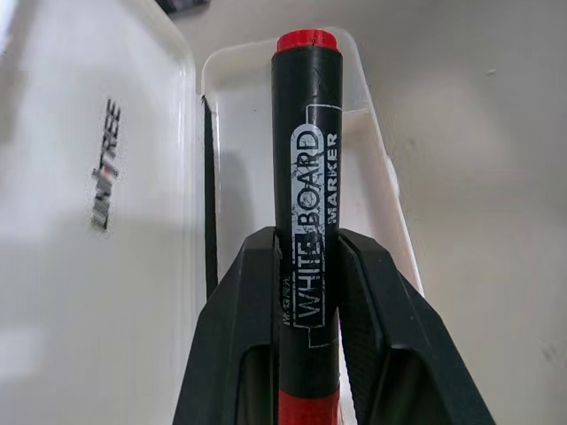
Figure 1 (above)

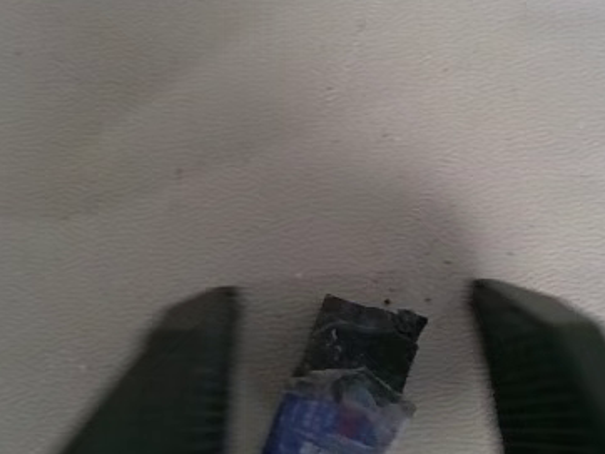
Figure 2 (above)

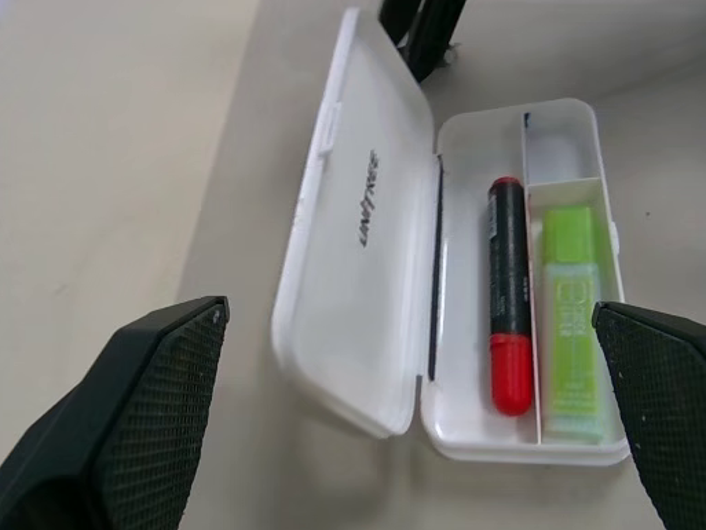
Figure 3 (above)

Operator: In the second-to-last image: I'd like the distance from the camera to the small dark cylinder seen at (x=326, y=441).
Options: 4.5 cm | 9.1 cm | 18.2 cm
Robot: 9.1 cm
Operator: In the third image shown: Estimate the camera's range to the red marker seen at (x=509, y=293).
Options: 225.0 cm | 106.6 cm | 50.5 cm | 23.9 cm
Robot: 23.9 cm
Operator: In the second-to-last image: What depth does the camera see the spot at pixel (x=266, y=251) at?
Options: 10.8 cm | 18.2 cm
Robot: 10.8 cm
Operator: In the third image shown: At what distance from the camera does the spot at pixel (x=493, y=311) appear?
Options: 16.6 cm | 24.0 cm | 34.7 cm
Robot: 24.0 cm
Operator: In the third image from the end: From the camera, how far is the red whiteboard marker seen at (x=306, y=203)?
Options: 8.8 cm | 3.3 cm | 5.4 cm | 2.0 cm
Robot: 8.8 cm
